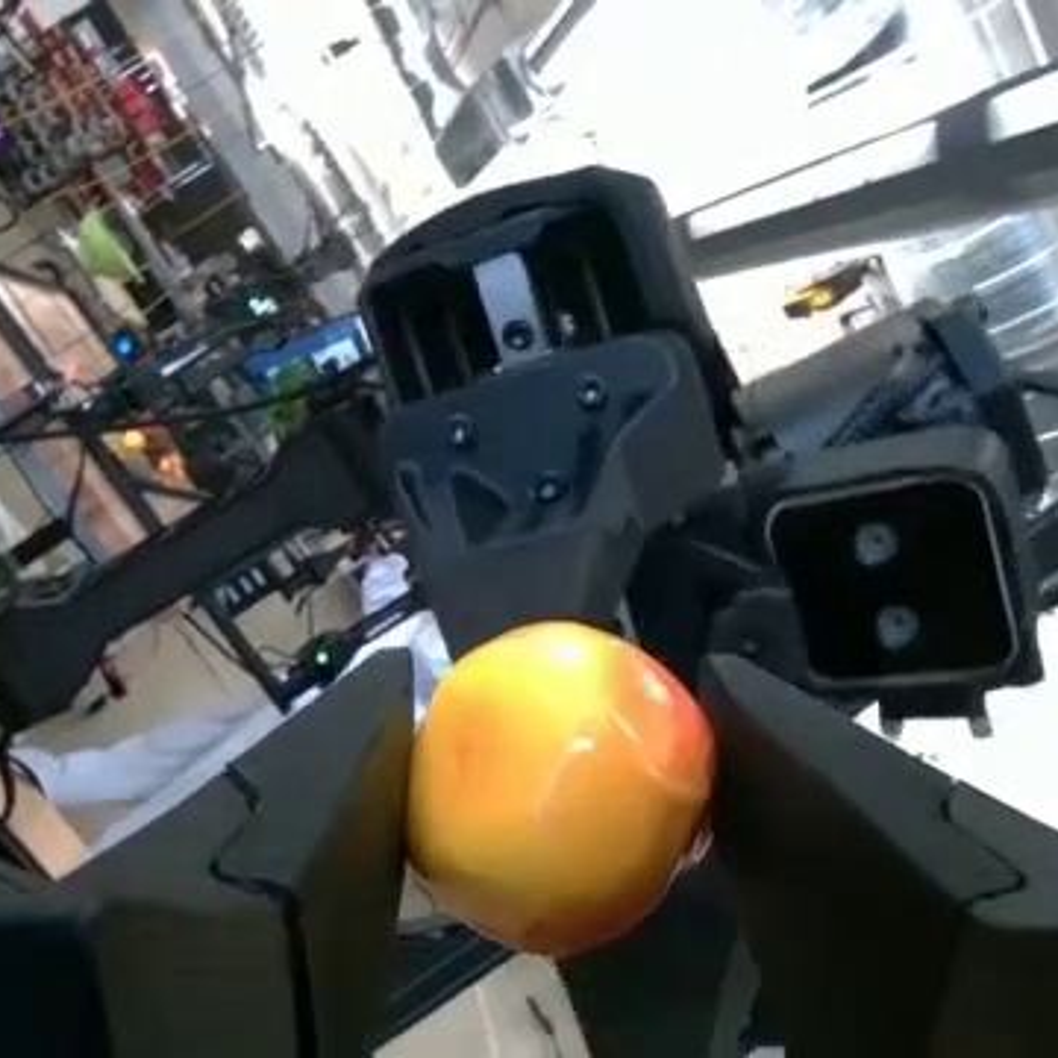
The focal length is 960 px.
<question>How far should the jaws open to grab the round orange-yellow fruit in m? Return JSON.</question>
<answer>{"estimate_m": 0.028}</answer>
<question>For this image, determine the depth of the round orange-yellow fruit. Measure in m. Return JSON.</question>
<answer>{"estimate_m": 0.088}</answer>
